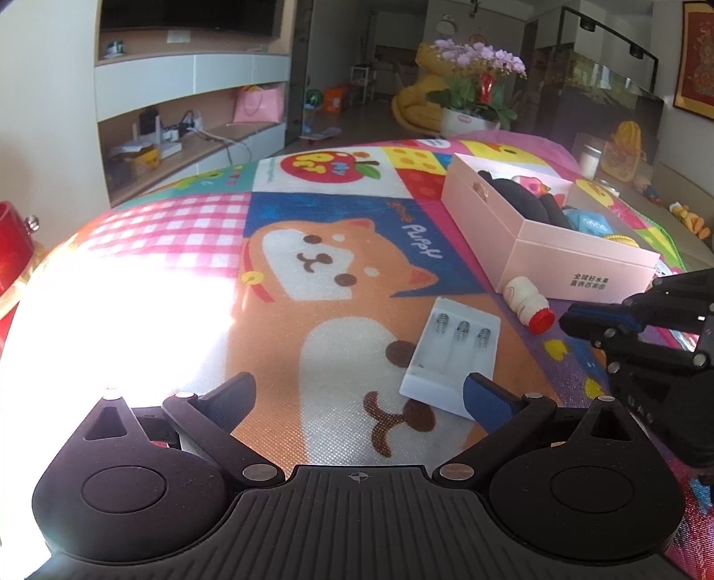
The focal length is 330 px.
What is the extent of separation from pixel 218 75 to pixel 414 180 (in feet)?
4.78

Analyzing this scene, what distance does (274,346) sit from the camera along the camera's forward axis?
194 millimetres

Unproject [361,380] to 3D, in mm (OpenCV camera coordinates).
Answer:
(2, 48, 182)

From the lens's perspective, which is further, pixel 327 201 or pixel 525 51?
pixel 525 51

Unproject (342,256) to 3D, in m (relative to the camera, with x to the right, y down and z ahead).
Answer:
(-0.012, -0.032, 0.278)

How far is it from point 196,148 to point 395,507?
178.4cm

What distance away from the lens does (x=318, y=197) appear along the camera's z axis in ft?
1.21

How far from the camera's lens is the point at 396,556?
0.04 m

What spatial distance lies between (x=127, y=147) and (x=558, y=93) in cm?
259.5

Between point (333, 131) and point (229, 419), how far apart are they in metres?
3.14

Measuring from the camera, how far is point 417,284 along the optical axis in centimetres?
25.9

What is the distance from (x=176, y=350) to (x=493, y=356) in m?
0.19

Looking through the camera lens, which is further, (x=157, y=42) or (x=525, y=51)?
(x=525, y=51)

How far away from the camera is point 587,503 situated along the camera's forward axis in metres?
0.04

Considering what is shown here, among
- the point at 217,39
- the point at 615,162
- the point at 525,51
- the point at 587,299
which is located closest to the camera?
the point at 587,299

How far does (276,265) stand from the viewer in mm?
258

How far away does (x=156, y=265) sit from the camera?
235 millimetres

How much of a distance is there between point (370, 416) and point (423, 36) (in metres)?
6.26

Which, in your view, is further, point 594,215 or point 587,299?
point 594,215

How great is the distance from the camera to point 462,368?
7.08 inches

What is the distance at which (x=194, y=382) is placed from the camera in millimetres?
164

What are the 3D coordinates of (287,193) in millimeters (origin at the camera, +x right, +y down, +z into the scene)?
(-81, -116, 367)

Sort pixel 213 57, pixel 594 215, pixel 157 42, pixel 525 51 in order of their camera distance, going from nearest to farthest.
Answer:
pixel 594 215
pixel 157 42
pixel 213 57
pixel 525 51
